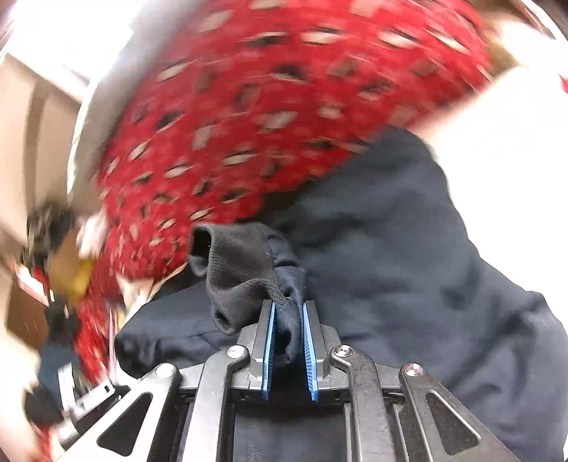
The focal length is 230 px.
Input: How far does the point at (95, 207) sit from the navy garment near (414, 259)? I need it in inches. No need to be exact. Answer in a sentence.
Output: A string stretched from the navy garment near (414, 259) to the point at (95, 207) would measure 39 inches.
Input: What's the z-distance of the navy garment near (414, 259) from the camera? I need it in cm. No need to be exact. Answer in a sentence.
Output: The range from the camera to the navy garment near (414, 259) is 16 centimetres.
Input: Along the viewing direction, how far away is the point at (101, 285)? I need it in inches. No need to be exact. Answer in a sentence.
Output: Looking through the camera, the point at (101, 285) is about 27 inches away.
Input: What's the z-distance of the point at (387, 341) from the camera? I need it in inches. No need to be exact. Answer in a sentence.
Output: The estimated depth of the point at (387, 341) from the camera is 5 inches.
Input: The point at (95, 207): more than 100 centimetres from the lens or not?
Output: nope
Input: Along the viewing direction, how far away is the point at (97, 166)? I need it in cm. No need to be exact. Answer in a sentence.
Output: In this image, the depth of the point at (97, 166) is roughly 33 centimetres.
